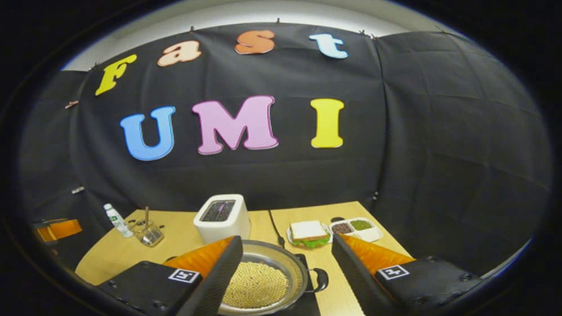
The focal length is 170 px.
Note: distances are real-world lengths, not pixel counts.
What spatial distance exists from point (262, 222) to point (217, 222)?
0.242m

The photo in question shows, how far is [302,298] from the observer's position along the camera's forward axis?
22.2 centimetres

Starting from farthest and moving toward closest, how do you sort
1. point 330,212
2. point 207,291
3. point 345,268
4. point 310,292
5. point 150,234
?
point 330,212 → point 150,234 → point 310,292 → point 345,268 → point 207,291

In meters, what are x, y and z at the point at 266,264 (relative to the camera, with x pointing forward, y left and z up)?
(0.313, 0.035, -0.271)

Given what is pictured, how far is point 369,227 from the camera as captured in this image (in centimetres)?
49.4

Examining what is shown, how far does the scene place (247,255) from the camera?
1.102ft

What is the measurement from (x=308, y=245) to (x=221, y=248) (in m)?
0.384

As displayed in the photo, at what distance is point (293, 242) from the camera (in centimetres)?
43.9

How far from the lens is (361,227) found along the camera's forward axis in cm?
50.2

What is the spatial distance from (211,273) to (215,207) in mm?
438

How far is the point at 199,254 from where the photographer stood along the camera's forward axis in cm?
9.1

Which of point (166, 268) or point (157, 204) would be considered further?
point (157, 204)

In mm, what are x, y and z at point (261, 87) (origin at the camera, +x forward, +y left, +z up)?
(589, 74, 310)

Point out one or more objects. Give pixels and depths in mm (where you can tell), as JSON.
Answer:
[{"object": "toaster", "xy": [221, 217], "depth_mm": 409}, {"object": "pot", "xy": [262, 282]}]

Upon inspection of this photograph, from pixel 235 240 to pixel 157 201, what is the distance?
81.7 cm

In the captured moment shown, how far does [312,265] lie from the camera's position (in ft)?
1.146

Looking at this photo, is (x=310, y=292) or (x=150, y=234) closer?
(x=310, y=292)

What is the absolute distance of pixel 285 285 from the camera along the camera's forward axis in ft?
0.814
